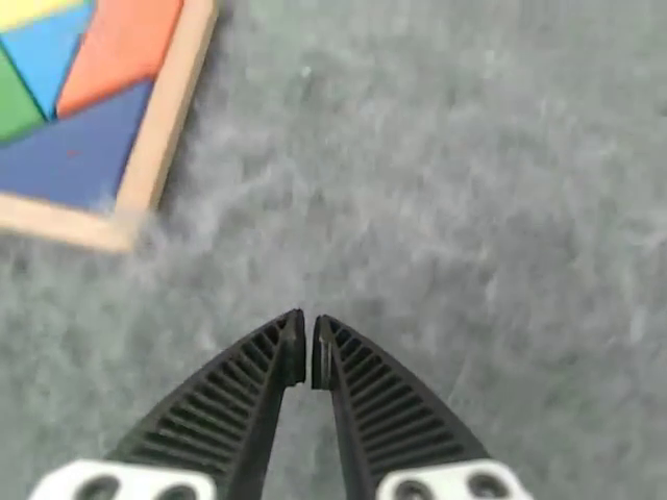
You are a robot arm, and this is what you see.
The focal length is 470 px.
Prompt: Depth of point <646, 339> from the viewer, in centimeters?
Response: 17 centimeters

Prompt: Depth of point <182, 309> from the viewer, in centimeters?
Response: 14 centimeters

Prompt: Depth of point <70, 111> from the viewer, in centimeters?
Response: 14 centimeters

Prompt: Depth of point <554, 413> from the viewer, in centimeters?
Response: 15 centimeters

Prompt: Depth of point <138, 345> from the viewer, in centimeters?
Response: 14 centimeters

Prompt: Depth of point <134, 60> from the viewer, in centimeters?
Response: 15 centimeters

